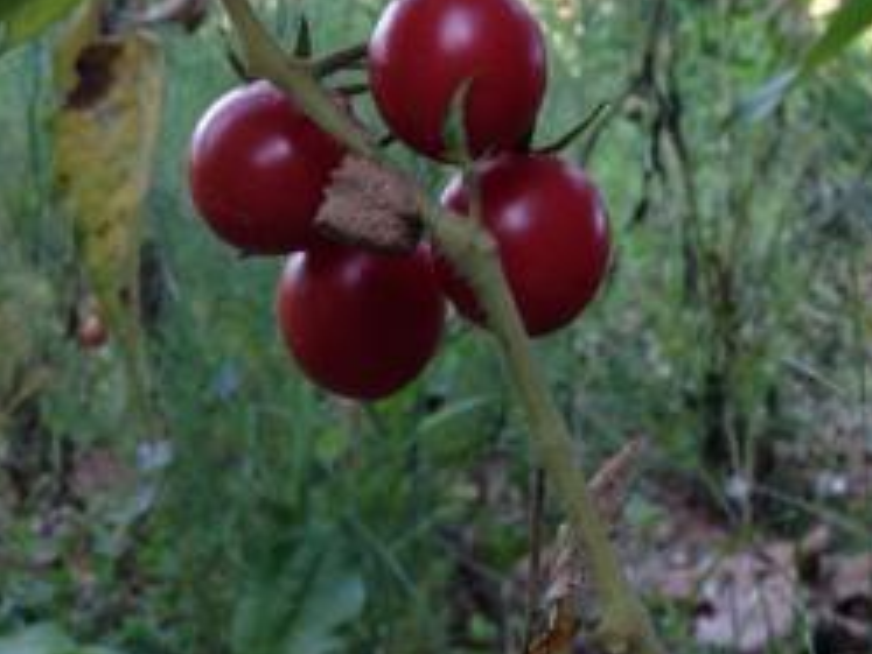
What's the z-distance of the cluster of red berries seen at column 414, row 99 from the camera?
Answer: It's about 30.4cm away.
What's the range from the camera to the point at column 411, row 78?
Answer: Around 30.5cm.
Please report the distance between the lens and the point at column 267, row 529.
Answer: Depth: 79.7cm.
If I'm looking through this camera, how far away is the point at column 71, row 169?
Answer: I'd estimate 26.5cm.
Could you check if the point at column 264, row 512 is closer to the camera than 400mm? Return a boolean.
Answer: False
